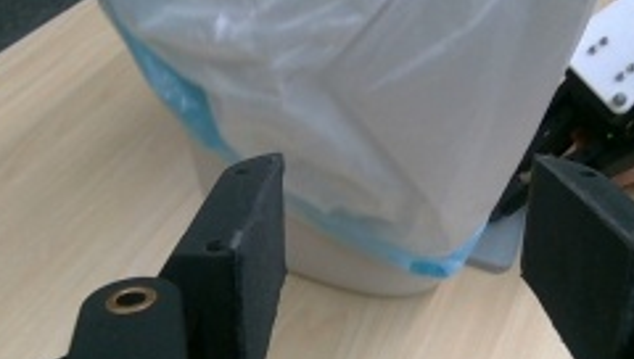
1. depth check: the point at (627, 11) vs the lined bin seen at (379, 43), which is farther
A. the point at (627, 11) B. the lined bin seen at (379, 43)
A.
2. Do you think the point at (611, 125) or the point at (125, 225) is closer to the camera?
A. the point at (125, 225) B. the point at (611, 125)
B.
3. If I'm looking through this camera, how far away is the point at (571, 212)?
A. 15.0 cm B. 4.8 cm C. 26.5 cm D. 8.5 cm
D.
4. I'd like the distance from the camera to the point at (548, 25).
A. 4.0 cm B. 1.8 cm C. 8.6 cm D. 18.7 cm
D.
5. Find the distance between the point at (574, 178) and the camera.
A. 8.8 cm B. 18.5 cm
A.
